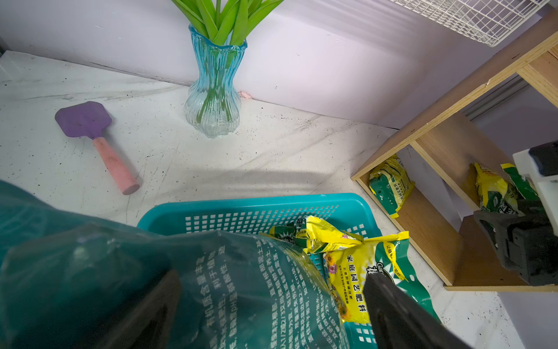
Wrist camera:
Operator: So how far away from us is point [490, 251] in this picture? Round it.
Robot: ~44 centimeters
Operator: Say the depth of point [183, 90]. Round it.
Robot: ~46 centimeters
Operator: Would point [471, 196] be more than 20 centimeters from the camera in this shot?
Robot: yes
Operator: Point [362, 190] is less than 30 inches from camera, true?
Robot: yes
